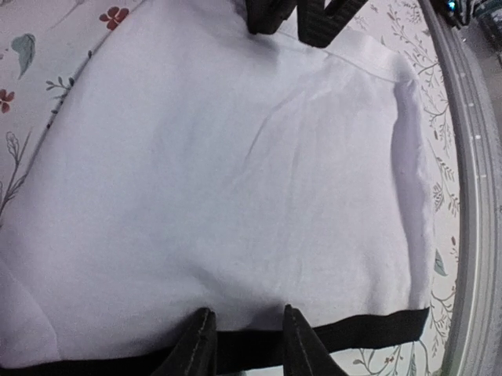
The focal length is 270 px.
the white cloth at (223, 168) L/R of the jaws: Left.
jaw tip to the black waistband at (243, 350) distance: 0.6 inches.
TCP approach distance the white cloth at (223, 168): 1.4 inches.
